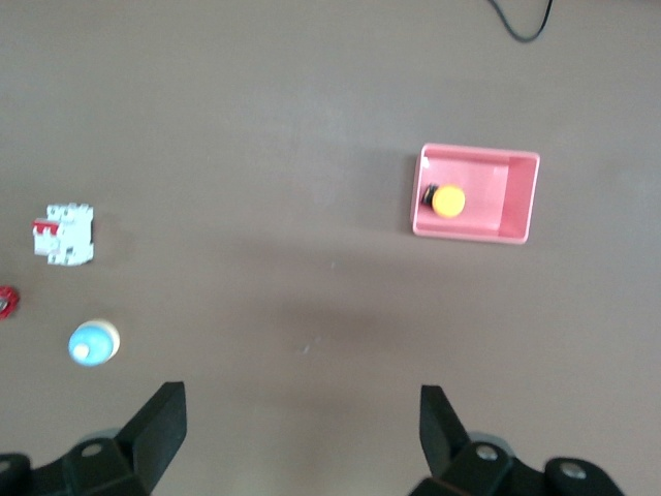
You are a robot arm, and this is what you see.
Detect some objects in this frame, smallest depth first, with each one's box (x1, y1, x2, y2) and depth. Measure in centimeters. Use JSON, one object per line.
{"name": "white circuit breaker", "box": [32, 204, 94, 266], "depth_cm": 51.7}
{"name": "pink plastic tray", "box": [411, 144, 540, 244], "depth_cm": 55.3}
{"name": "red round object", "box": [0, 286, 20, 319], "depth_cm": 56.9}

